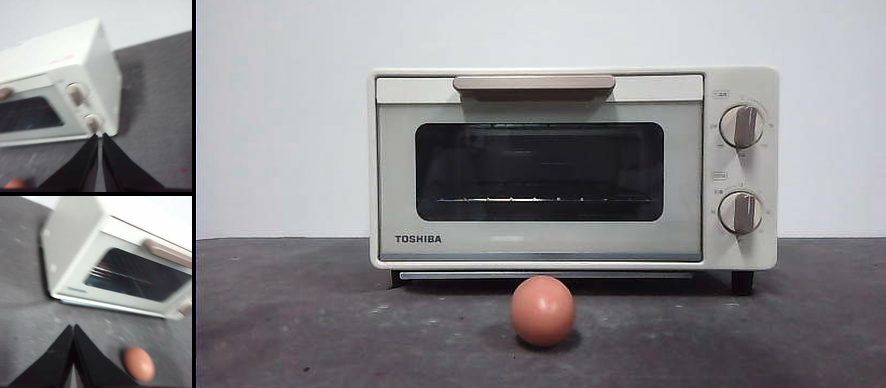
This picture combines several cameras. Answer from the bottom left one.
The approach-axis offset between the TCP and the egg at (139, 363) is 17.0 centimetres.
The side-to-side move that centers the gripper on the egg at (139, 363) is 11.1 centimetres right.
